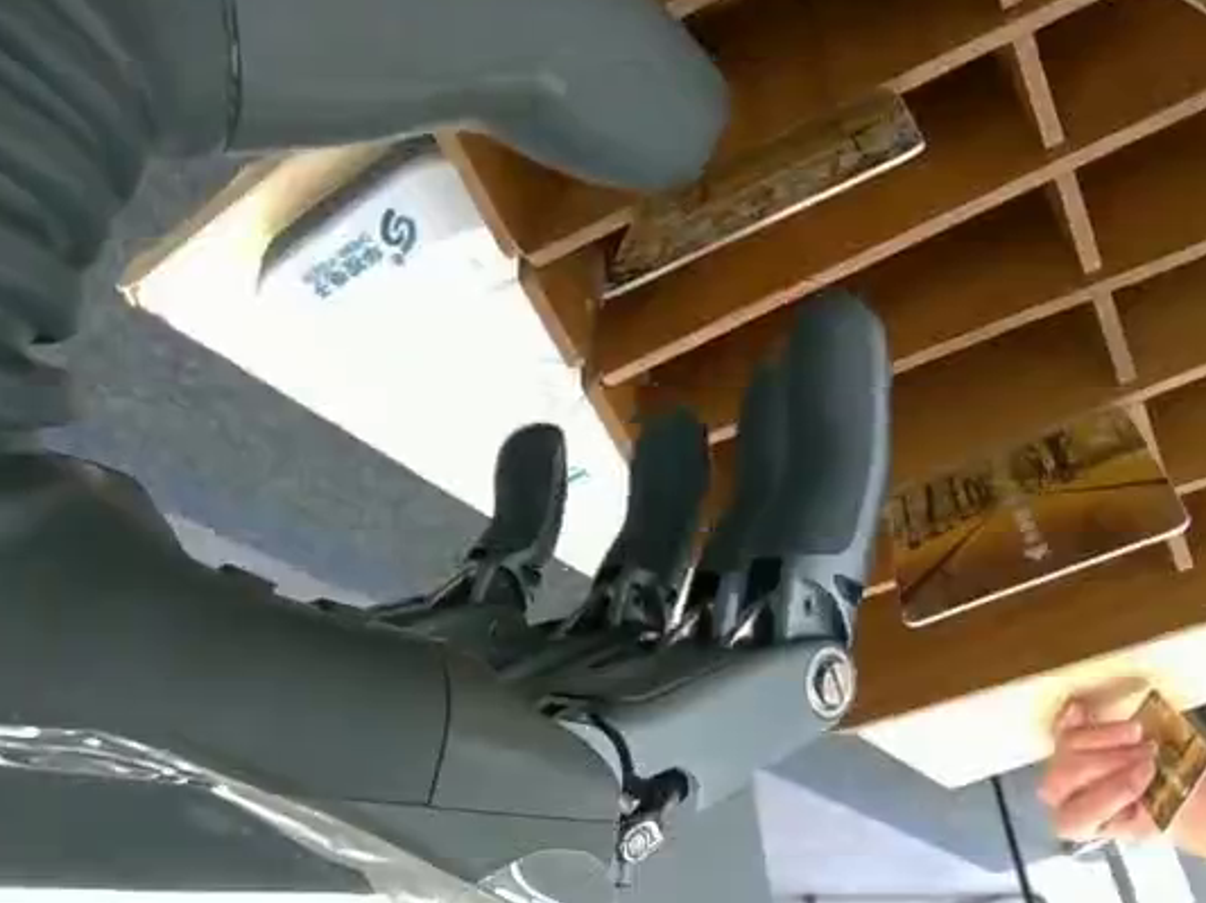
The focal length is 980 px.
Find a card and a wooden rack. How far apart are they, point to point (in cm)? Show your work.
Card: pixel (1053, 505), depth ≈ 17.8 cm
Wooden rack: pixel (1179, 186), depth ≈ 18.1 cm
Offset across the image ≈ 6.4 cm
Depth offset = 18.1 - 17.8 = 0.3 cm
Total distance = √(offset across the image² + depth offset²) = √(6.4² + 0.3²) = 6.4 cm
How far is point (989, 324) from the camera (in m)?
0.182
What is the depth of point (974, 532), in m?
0.181
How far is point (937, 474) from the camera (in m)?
0.197
